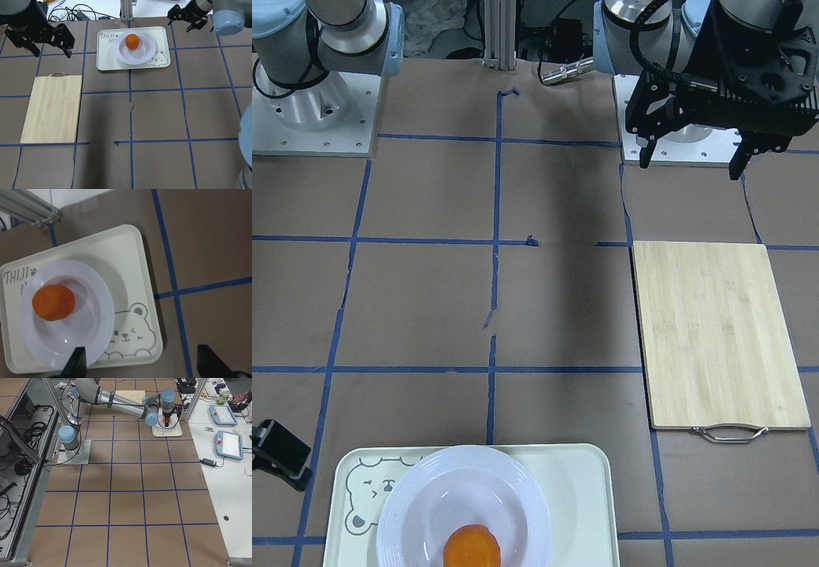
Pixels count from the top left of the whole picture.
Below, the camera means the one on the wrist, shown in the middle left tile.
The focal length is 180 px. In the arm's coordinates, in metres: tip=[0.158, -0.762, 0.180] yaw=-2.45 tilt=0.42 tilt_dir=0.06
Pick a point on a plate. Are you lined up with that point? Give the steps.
Plate: pixel (100, 318)
Going straight down, the gripper lands at: (168, 327)
Offset right in the picture ≈ -0.129 m
Offset up in the picture ≈ 0.016 m
Picture right, in the arm's axes = (cos(yaw), sin(yaw)) = (cos(-2.45), sin(-2.45)) = (-0.770, -0.638)
Picture up, in the arm's axes = (-sin(yaw), cos(yaw)) = (0.638, -0.770)
Move = offset right × picture right + offset up × picture up = -0.129 × (-0.770, -0.638) + 0.016 × (0.638, -0.770) = (0.110, 0.070) m
Goal = tip + move = (0.158, -0.762) + (0.110, 0.070) = (0.268, -0.692) m
Length of the move = √(0.110² + 0.070²) = 0.130 m
Lined up (within 0.02 m)? 0.130 ≥ 0.02, so no
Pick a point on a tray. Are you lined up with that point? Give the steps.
Tray: pixel (134, 264)
Going straight down, the gripper lands at: (168, 327)
Offset right in the picture ≈ -0.058 m
Offset up in the picture ≈ 0.120 m
Picture right, in the arm's axes = (cos(yaw), sin(yaw)) = (cos(-2.45), sin(-2.45)) = (-0.770, -0.638)
Picture up, in the arm's axes = (-sin(yaw), cos(yaw)) = (0.638, -0.770)
Move = offset right × picture right + offset up × picture up = -0.058 × (-0.770, -0.638) + 0.120 × (0.638, -0.770) = (0.121, -0.055) m
Goal = tip + move = (0.158, -0.762) + (0.121, -0.055) = (0.279, -0.817) m
Length of the move = √(0.121² + (-0.055)²) = 0.133 m
Lined up (within 0.02 m)? 0.133 ≥ 0.02, so no
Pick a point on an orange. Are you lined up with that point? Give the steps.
Orange: pixel (53, 303)
Going straight down, the gripper lands at: (168, 327)
Offset right in the picture ≈ -0.195 m
Offset up in the picture ≈ 0.047 m
Picture right, in the arm's axes = (cos(yaw), sin(yaw)) = (cos(-2.45), sin(-2.45)) = (-0.770, -0.638)
Picture up, in the arm's axes = (-sin(yaw), cos(yaw)) = (0.638, -0.770)
Move = offset right × picture right + offset up × picture up = -0.195 × (-0.770, -0.638) + 0.047 × (0.638, -0.770) = (0.180, 0.088) m
Goal = tip + move = (0.158, -0.762) + (0.180, 0.088) = (0.338, -0.674) m
Length of the move = √(0.180² + 0.088²) = 0.200 m
Lined up (within 0.02 m)? 0.200 ≥ 0.02, so no
